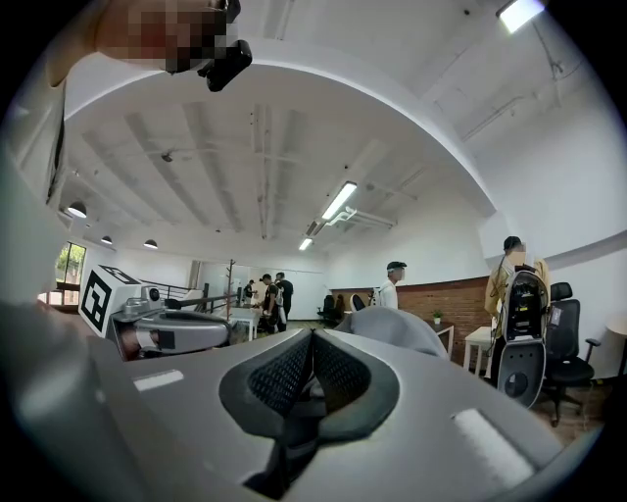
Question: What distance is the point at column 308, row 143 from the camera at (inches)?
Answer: Depth: 85 in.

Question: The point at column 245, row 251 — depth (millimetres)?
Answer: Roughly 6432 mm from the viewpoint.

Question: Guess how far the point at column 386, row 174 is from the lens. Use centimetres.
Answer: 247 cm or so.

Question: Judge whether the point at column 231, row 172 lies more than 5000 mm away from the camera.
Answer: no

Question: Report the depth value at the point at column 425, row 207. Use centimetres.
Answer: I'd estimate 253 cm.

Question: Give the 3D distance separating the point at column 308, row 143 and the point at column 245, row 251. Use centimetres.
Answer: Approximately 549 cm.

